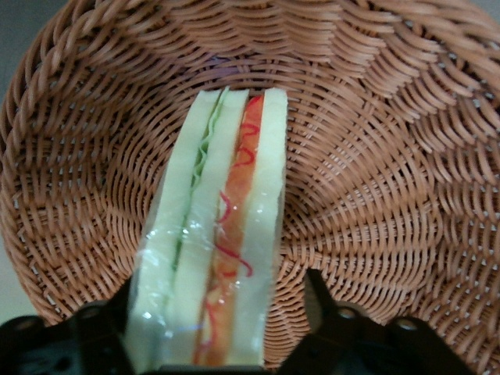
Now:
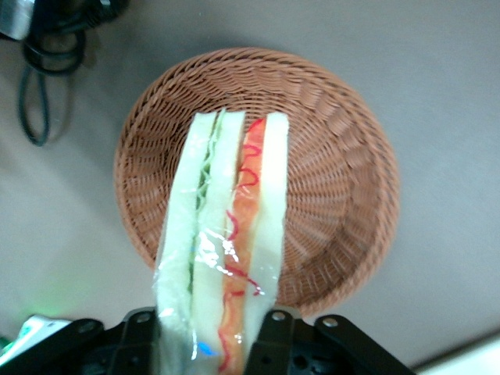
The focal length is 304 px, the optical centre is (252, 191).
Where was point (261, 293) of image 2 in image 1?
moved
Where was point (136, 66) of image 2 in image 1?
out of view
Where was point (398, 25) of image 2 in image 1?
out of view
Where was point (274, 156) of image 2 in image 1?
moved
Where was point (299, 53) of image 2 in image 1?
out of view
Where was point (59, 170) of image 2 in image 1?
out of view
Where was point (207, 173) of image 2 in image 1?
moved
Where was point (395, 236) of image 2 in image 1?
out of view
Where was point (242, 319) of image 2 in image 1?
moved
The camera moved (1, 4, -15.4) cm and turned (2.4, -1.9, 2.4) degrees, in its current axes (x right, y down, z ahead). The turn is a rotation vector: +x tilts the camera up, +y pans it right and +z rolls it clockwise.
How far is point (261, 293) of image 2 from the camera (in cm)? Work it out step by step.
Match in image 1: it moved, so can't triangulate
Depth by eye ≈ 11.2 cm
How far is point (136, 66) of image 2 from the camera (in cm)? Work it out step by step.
Match in image 1: out of view, so can't triangulate
Depth by eye ≈ 34.0 cm
